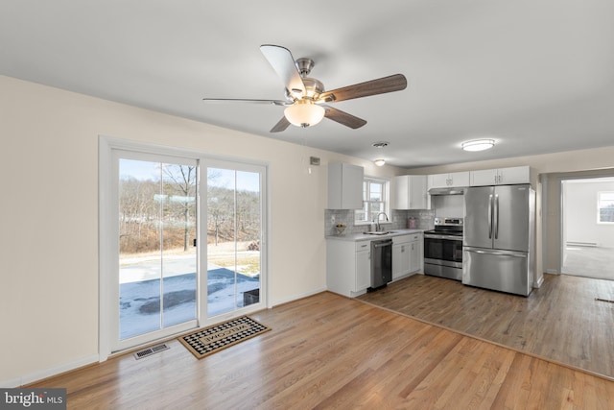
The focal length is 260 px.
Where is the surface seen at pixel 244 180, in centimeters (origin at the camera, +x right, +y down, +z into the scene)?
(-86, -34, 356)

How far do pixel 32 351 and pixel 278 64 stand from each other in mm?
2943

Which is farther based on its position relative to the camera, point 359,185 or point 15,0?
point 359,185

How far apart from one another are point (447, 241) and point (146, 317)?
5.30 metres

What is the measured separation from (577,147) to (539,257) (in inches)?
82.9

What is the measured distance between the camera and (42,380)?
7.04ft

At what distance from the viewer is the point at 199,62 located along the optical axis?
183 cm

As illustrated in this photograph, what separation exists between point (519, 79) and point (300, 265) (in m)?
3.37

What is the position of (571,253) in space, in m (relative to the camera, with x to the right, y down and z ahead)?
(7.75, 1.44, 7.66)

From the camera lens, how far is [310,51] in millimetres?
1659

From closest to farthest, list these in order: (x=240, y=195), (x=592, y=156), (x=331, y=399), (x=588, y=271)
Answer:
(x=331, y=399) → (x=240, y=195) → (x=592, y=156) → (x=588, y=271)

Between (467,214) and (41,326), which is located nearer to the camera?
(41,326)

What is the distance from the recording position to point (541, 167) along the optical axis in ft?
15.6

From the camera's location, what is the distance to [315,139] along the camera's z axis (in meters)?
3.85

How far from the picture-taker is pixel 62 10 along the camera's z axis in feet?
4.37

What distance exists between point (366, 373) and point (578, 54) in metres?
2.81

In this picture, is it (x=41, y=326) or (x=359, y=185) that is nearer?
(x=41, y=326)

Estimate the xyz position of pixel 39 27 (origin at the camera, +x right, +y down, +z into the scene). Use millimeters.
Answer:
(-1496, -994, 1461)

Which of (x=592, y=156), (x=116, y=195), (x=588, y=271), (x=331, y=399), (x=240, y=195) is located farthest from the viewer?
(x=588, y=271)

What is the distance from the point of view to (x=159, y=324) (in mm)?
2885

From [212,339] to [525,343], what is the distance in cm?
335

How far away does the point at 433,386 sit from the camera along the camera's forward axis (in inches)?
83.7

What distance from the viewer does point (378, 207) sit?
234 inches
